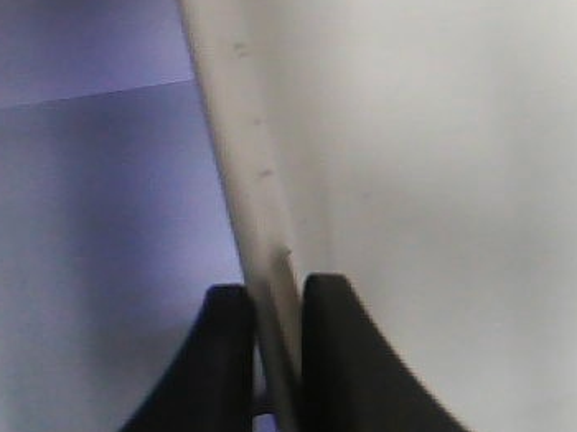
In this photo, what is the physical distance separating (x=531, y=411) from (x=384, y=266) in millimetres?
36

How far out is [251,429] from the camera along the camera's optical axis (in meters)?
0.090

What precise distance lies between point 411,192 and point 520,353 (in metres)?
0.034

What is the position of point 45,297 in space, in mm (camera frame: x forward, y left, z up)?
(1002, 295, -98)

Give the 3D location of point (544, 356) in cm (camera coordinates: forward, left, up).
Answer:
(14.9, -4.5, -2.5)

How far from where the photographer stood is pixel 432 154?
5.68 inches

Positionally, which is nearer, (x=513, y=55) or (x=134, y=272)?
(x=513, y=55)

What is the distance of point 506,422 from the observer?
0.152 metres

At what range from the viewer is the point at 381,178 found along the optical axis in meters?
0.145

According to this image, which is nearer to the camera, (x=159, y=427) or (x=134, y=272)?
(x=159, y=427)

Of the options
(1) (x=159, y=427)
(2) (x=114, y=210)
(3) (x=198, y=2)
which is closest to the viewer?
(1) (x=159, y=427)

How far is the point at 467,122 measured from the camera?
143mm

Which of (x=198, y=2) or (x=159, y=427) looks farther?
(x=198, y=2)

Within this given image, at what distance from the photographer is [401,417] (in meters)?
0.083

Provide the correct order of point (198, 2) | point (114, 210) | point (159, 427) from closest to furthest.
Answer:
point (159, 427)
point (198, 2)
point (114, 210)

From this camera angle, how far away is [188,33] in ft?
0.453

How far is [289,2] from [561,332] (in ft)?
0.247

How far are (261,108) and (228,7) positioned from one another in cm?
1.9

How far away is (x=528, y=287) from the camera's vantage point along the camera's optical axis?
14.7 cm

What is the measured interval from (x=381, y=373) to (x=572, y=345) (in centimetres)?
7.0

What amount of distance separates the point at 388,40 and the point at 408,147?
0.76 inches

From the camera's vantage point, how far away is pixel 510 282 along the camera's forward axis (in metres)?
0.147

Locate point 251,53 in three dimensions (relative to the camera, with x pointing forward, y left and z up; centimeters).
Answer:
(14.3, 0.7, 2.9)
